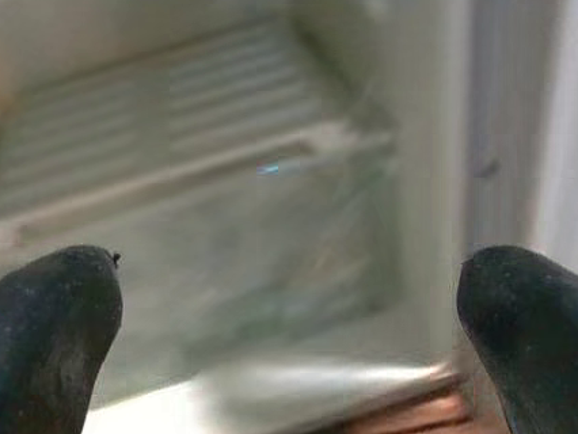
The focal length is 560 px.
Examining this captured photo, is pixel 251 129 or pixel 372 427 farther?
pixel 372 427

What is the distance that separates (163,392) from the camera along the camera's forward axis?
546 millimetres

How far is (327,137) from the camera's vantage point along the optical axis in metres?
0.44

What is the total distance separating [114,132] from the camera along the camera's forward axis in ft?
1.48

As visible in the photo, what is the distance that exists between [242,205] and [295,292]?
0.439 feet

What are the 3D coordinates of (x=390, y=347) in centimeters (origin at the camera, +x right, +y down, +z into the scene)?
(10.0, 13.3, 55.0)

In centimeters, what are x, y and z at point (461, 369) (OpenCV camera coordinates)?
(16.7, 14.9, 53.3)

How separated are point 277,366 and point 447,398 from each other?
0.17 m

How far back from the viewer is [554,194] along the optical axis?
0.27 metres

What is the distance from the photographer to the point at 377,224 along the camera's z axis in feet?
1.73

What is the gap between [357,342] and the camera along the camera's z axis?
0.56m

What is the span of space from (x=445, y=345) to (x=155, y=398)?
29.3cm

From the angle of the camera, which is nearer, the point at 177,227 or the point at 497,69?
the point at 497,69

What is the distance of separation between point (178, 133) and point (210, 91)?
2.44 inches

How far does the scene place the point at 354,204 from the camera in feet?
1.65

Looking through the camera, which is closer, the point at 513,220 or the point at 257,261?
the point at 513,220

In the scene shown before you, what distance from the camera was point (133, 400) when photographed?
54.5 cm

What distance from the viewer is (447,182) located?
40.5cm

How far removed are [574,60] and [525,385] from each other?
0.20 meters

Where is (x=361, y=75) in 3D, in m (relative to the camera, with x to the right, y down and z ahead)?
(0.058, -0.115, 0.458)

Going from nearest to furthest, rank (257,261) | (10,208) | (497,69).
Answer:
(497,69)
(10,208)
(257,261)

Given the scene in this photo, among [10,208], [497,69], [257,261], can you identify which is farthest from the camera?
[257,261]
